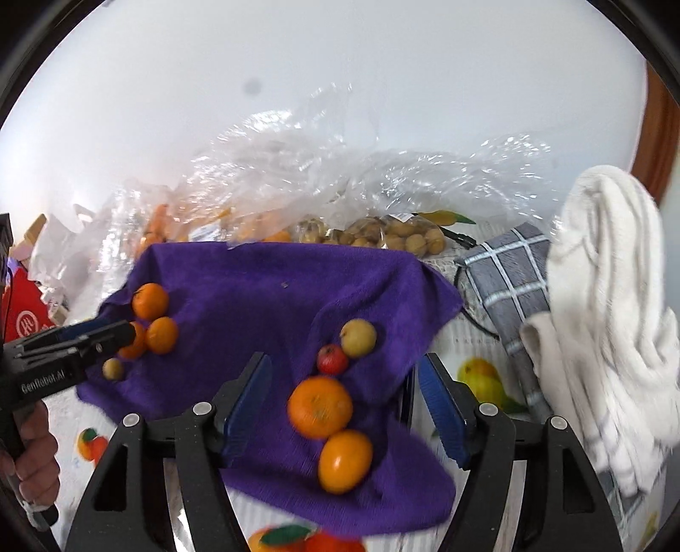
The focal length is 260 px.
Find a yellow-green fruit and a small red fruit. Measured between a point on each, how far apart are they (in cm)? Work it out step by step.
Yellow-green fruit: pixel (358, 336), depth ~ 18.3 cm
Small red fruit: pixel (332, 359), depth ~ 17.9 cm
Difference across the image ~ 2.4 cm
Depth difference = 18.3 - 17.9 = 0.4 cm
Distance = sqrt(difference across the image**2 + depth difference**2) = sqrt(2.4**2 + 0.4**2) = 2.4 cm
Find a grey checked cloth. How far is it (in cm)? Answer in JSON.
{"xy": [511, 279], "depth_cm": 19.0}
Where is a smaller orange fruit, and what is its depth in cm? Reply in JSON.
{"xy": [345, 460], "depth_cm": 12.7}
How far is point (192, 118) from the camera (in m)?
0.254
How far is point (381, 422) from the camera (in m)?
0.156
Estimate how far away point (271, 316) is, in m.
0.227
